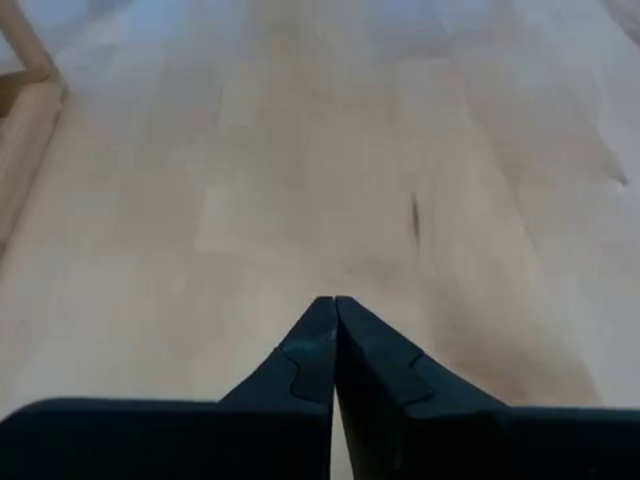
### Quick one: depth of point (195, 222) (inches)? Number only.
7.5

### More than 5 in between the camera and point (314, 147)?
Yes.

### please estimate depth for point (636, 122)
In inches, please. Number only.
8.4

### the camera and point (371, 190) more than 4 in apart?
Yes.

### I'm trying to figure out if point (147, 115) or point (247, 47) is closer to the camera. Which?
point (147, 115)

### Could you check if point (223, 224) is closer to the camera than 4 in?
No.

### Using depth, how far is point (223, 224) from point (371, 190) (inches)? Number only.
2.7

